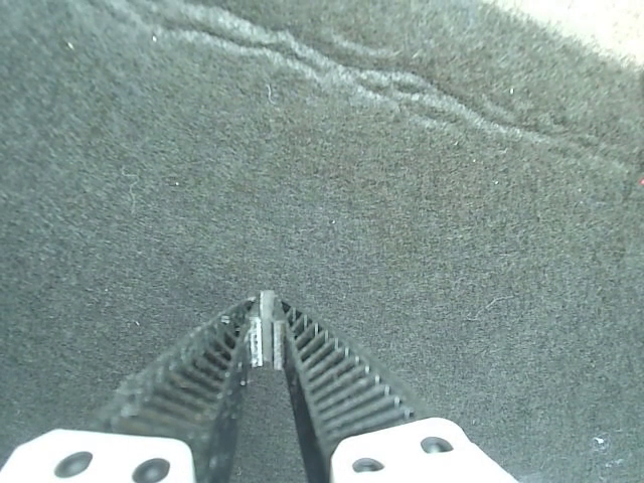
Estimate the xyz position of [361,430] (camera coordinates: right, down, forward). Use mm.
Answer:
(9, 35, 82)

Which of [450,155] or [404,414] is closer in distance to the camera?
[404,414]

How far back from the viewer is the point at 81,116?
0.516 feet

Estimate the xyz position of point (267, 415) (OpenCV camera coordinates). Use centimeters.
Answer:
(-1.8, 7.6, 19.4)

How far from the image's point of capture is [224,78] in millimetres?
153

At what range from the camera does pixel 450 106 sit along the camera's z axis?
0.16 meters

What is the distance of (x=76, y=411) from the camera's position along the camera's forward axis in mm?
196

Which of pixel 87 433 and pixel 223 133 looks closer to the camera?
pixel 87 433

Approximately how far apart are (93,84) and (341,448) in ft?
0.46

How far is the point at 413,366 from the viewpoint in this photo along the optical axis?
18.7 centimetres

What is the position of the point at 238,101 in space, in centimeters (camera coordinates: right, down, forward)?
(-2.4, -4.6, 15.6)

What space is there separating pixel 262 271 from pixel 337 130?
2.36 inches

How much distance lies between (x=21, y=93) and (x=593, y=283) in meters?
0.22

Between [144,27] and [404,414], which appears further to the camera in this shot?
[144,27]

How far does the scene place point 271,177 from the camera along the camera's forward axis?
0.16 meters

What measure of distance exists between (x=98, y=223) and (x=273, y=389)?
0.10m

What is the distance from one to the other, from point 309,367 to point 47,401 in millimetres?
152

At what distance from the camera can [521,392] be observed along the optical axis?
7.53 inches

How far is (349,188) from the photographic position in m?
0.17

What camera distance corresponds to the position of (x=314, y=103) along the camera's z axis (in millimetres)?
156

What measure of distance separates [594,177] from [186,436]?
160 millimetres
